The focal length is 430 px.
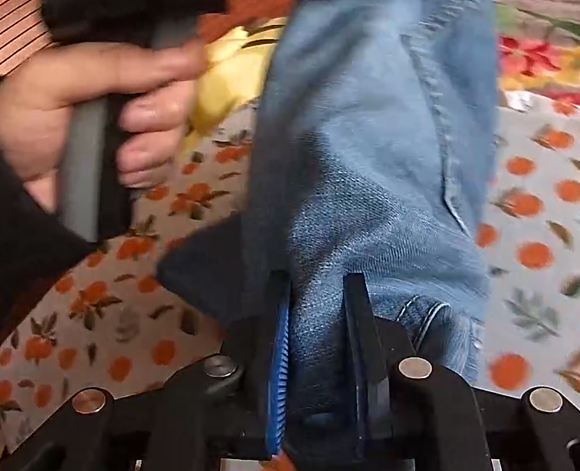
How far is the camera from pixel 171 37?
168 mm

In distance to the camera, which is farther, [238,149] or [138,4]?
[238,149]

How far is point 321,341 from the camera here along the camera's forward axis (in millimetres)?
112

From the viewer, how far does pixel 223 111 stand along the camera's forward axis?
805 mm

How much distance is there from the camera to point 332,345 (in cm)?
11.1

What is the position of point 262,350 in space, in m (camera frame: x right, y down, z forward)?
(-0.006, 0.024, 0.090)

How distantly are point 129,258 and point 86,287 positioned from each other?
0.055 meters

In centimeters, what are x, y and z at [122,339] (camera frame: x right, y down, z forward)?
(-13.4, 8.5, 32.8)

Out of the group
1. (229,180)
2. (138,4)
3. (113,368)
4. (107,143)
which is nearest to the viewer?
(138,4)

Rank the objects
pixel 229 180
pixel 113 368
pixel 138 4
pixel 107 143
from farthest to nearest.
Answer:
pixel 229 180, pixel 113 368, pixel 107 143, pixel 138 4

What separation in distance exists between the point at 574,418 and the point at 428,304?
0.196 ft

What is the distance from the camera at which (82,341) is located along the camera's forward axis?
1.117 feet

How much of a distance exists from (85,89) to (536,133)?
12.77 inches

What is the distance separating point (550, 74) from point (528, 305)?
0.781 metres

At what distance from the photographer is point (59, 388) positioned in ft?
1.027

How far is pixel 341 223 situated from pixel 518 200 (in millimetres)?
206

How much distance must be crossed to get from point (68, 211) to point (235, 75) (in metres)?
0.683

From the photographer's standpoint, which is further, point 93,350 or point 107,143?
point 93,350

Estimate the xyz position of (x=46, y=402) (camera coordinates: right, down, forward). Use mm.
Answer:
(-203, 145, 307)

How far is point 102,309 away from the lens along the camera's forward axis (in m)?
0.358

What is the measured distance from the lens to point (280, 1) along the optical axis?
1.077 m

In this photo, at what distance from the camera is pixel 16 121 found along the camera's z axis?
0.156 metres
